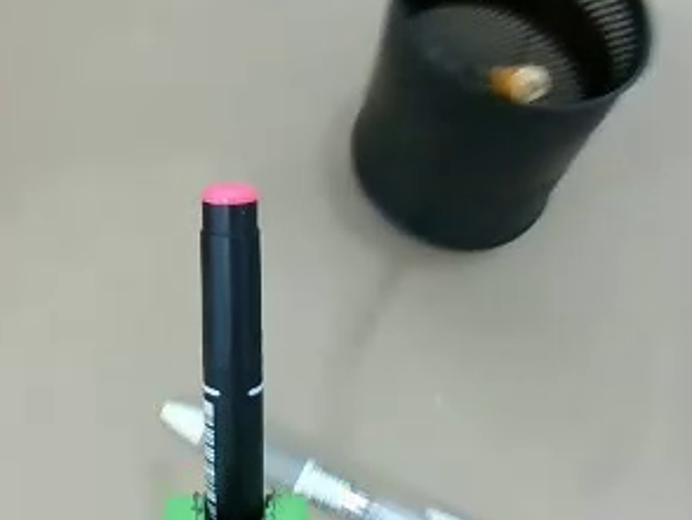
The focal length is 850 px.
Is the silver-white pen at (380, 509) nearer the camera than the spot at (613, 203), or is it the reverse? The silver-white pen at (380, 509), by the look of it.
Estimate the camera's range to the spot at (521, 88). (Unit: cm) Close to 29.6 cm.
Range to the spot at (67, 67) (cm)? Its depth is about 32.6 cm.
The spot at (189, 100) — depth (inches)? 12.8 in or so.
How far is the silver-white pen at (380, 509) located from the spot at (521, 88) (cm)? About 15.2 cm, straight-line.
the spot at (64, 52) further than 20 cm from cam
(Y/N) Y.
